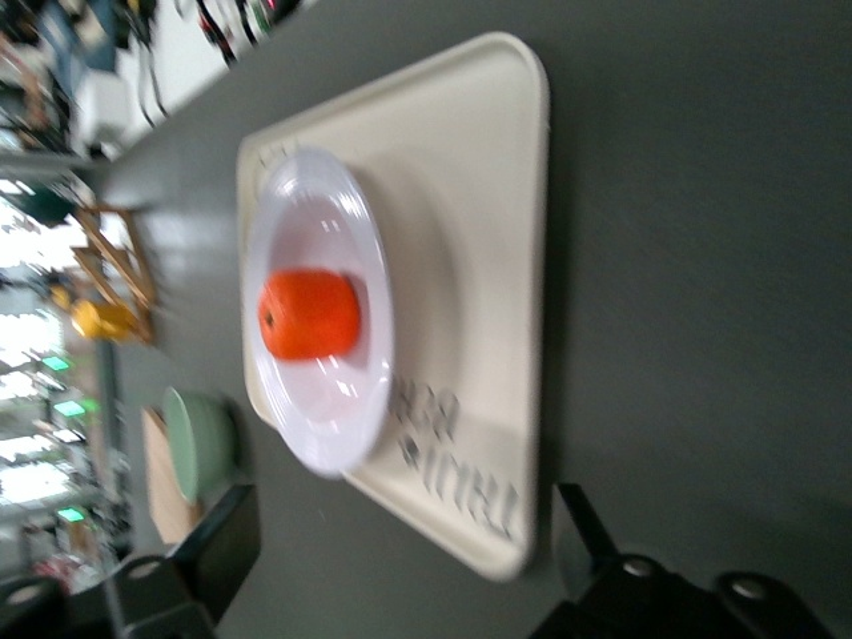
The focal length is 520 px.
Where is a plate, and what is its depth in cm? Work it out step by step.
Position in the image: (320, 398)
Endpoints: (313, 149), (323, 474)
Size in the image = sqrt((323 - 313)^2 + (474 - 149)^2) = 325 px
True size ≈ 23.3 cm
Depth = focal length * true size / size in the image = 520 * 23.3 / 325 = 37.3 cm
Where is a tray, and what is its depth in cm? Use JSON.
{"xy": [479, 266], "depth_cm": 26.8}
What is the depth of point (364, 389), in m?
0.350
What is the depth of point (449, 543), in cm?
29.0
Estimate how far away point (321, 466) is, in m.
0.366
